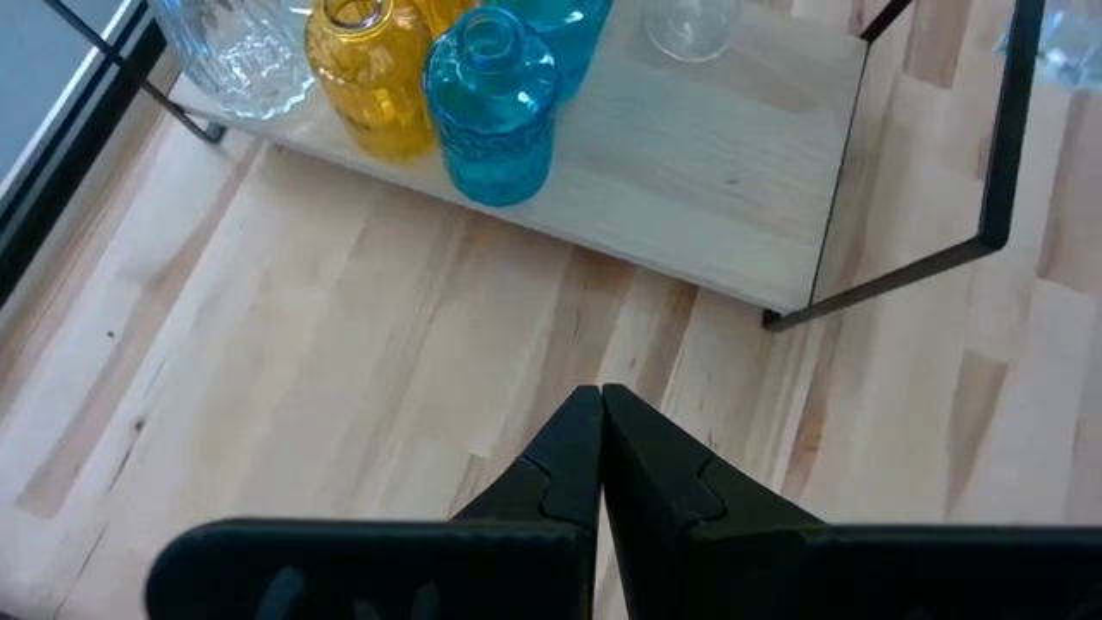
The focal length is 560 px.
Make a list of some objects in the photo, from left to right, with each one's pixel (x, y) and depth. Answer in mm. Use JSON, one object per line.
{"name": "clear glass object", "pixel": [247, 55], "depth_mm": 316}
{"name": "yellow glass bottle", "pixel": [367, 57], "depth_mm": 250}
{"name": "blue glass bottle", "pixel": [491, 83], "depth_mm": 240}

